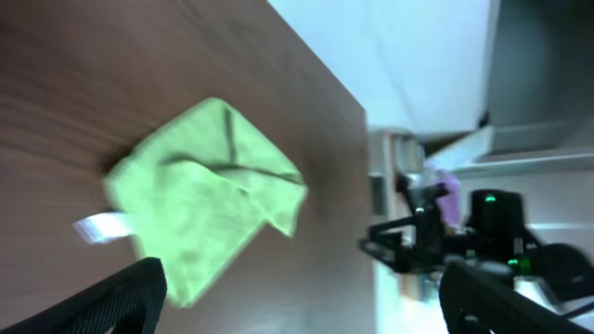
**Question:** lateral offset of the cloth at (205, 182) from the gripper fingers? (Unit: millimetres)
**Answer:** left: 107mm

**Question:** Along the approach axis only, how far from the fingertips to the cloth at (205, 182)? (Unit: millimetres)
**Answer:** roughly 232mm

